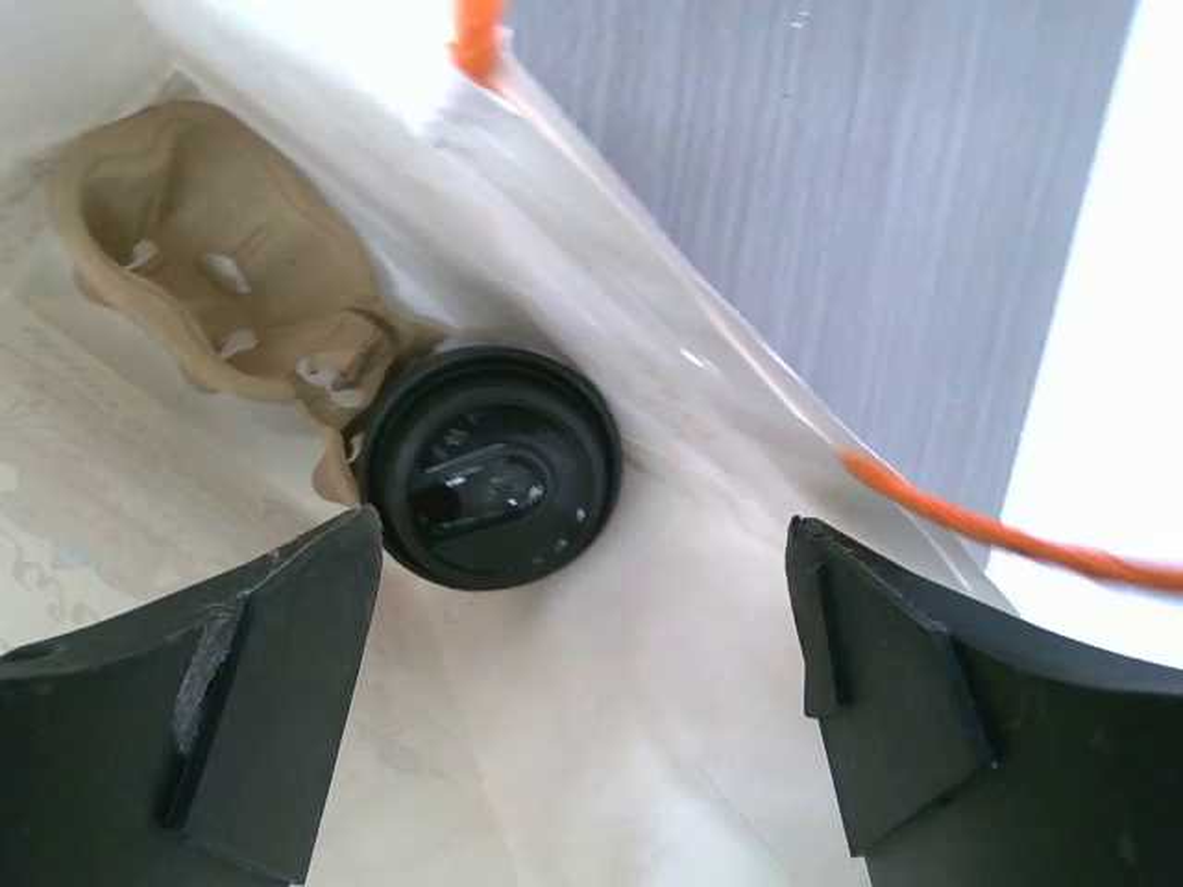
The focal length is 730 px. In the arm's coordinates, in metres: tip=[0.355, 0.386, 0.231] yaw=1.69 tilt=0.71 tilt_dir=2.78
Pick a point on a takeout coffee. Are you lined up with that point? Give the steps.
Takeout coffee: at (487, 466)
Spot straight below the gripper: (480, 428)
Offset right in the image: about 0.002 m
Offset up in the image: about -0.013 m
Image right, in the arm's axes = (cos(yaw), sin(yaw)) = (cos(1.69), sin(1.69)) = (-0.119, 0.993)
Image up, in the arm's axes = (-sin(yaw), cos(yaw)) = (-0.993, -0.119)
Move = offset right * image right + offset up * image up = 0.002 * (-0.119, 0.993) + (-0.013) * (-0.993, -0.119) = (0.013, 0.004) m
Target = tip + move = (0.355, 0.386) + (0.013, 0.004) = (0.368, 0.390) m
Length of the move = sqrt(0.013^2 + 0.004^2) = 0.014 m
Lined up (within 0.02 m)? 0.014 < 0.02, so yes
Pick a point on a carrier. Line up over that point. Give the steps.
Carrier: at (204, 241)
Spot straight below the gripper: (480, 428)
Offset right in the image: about -0.085 m
Offset up in the image: about 0.058 m
Image right, in the arm's axes = (cos(yaw), sin(yaw)) = (cos(1.69), sin(1.69)) = (-0.119, 0.993)
Image up, in the arm's axes = (-sin(yaw), cos(yaw)) = (-0.993, -0.119)
Move = offset right * image right + offset up * image up = -0.085 * (-0.119, 0.993) + 0.058 * (-0.993, -0.119) = (-0.047, -0.091) m
Target = tip + move = (0.355, 0.386) + (-0.047, -0.091) = (0.308, 0.295) m
Length of the move = sqrt((-0.047)^2 + (-0.091)^2) = 0.102 m
Lined up already (within 0.02 m)? 0.102 >= 0.02, so no
